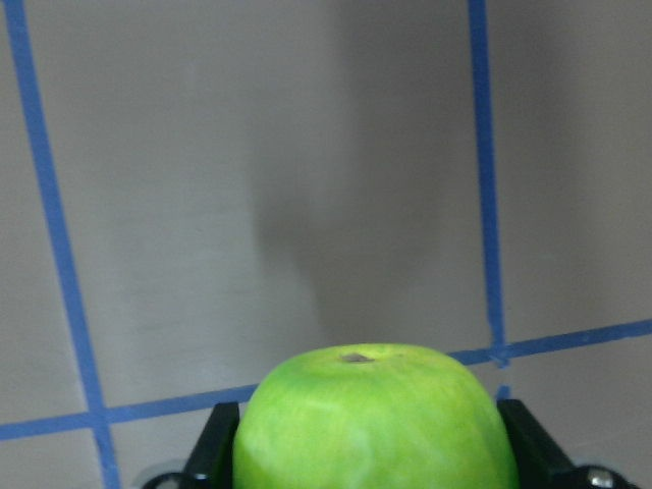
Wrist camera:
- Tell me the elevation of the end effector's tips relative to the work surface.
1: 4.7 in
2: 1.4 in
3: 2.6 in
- 1
